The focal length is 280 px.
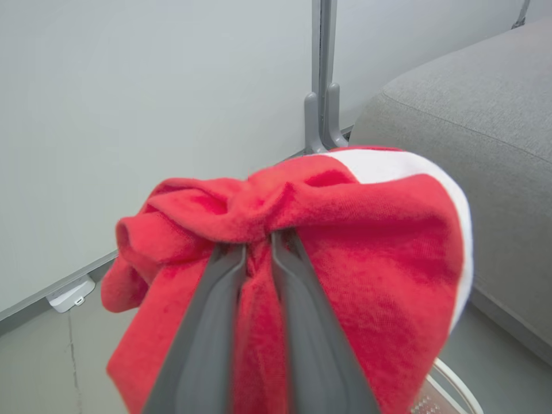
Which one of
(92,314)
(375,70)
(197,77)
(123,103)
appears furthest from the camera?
(375,70)

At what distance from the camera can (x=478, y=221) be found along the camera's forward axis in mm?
393

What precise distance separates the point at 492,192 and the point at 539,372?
338 mm

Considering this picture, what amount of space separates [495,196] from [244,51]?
1.621 feet

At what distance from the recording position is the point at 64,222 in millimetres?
520

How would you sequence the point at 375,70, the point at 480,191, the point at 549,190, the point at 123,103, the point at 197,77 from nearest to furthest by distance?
the point at 549,190, the point at 480,191, the point at 123,103, the point at 197,77, the point at 375,70

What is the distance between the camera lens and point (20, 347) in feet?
1.836

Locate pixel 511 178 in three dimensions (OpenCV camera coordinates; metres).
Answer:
(0.289, -0.035, 0.346)

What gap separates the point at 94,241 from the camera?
0.579 metres

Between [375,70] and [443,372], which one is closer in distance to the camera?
[443,372]

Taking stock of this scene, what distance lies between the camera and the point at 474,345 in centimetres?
49.8

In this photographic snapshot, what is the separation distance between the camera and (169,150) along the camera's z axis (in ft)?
1.876

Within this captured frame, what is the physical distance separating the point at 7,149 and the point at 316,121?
0.663m

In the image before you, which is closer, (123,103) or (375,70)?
(123,103)

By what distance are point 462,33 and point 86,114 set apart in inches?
47.46

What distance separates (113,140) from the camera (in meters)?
0.495

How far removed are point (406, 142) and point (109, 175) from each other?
534 millimetres

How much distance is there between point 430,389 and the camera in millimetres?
354

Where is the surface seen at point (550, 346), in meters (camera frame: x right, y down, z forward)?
(0.375, 0.191, 0.380)

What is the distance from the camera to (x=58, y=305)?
59.8 centimetres

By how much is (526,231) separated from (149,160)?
0.615m

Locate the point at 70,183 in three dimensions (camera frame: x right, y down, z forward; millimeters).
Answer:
(-372, -42, 489)

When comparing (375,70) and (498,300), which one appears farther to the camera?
(375,70)
